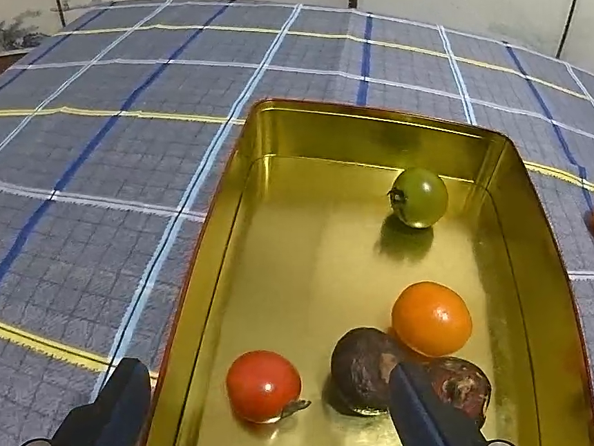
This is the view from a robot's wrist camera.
1. Across the image, toward the red tomato seen at [263, 382], which way does the dark brown fruit seen at [458, 382] need to go? Left or right?
Left.
2. which way does the orange seen at [432, 320] need to move to get to the red tomato seen at [263, 382]? left or right?
Left.
3. Is the red tomato seen at [263, 382] less than 2 cm wide from edge to edge? Reply YES or NO.
NO.
4. To bring the red tomato seen at [263, 382] to the green tomato seen at [420, 198], is the motion to the right or to the left in the image?
Right.
